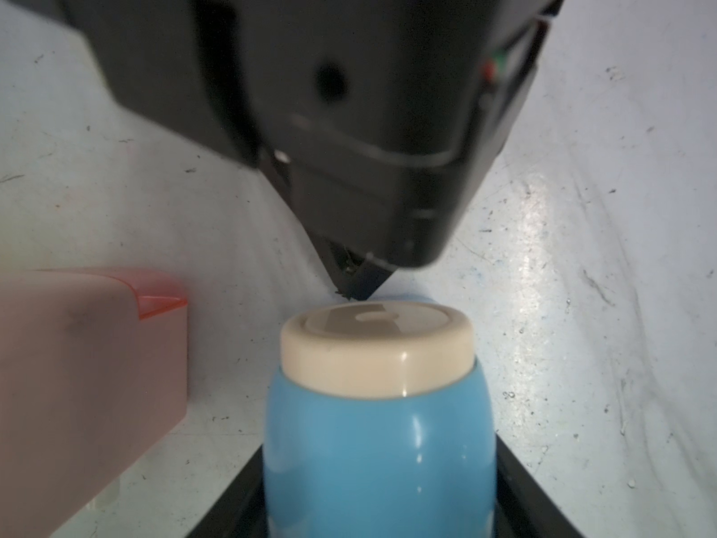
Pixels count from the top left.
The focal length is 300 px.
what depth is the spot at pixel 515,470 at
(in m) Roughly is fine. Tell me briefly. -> It's 0.07 m away.
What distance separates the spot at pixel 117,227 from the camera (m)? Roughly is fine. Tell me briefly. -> The spot at pixel 117,227 sits about 0.13 m away.
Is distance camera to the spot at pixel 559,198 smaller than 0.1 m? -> No.
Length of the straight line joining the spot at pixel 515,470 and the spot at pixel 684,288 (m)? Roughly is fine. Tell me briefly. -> That's roughly 0.13 m.
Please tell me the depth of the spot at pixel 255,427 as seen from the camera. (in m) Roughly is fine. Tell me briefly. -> 0.14 m.
